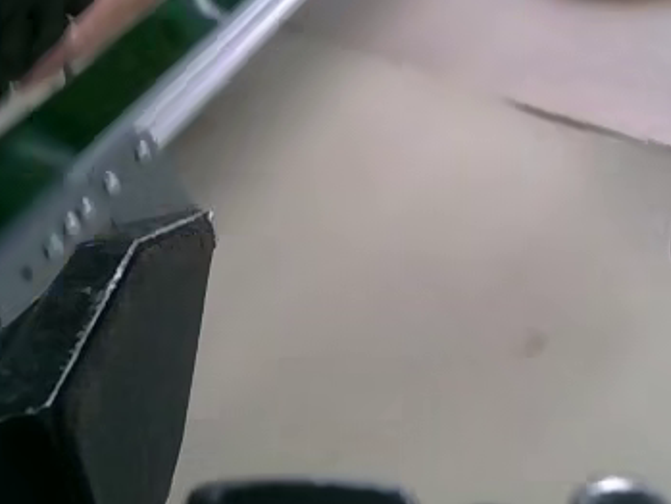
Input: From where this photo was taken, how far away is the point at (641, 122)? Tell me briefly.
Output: Roughly 13.5 in from the viewpoint.
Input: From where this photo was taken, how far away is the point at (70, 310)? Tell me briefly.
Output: Roughly 2.8 in from the viewpoint.
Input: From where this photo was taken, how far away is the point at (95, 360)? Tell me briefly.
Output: Roughly 2.6 in from the viewpoint.
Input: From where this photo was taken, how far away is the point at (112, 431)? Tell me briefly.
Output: Roughly 2.7 in from the viewpoint.
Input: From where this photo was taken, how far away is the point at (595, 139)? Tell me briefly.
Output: Roughly 13.7 in from the viewpoint.
